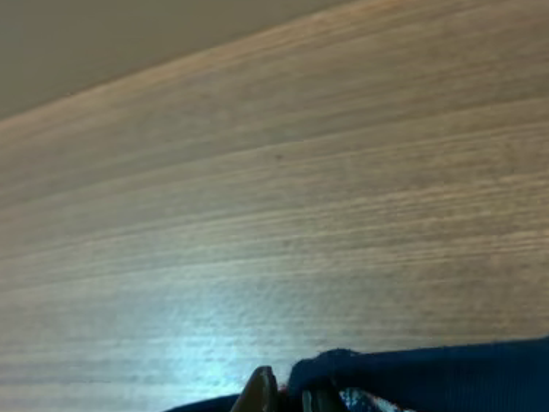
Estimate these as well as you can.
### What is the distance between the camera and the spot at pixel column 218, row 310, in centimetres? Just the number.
25.0

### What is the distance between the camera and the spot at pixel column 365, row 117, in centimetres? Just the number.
25.6

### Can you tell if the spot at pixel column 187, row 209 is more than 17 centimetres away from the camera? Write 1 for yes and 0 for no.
1

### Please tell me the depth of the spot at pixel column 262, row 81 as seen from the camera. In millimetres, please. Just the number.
305

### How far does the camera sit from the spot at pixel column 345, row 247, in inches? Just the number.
9.0

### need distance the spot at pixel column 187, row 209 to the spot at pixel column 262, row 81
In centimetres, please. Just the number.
9.5

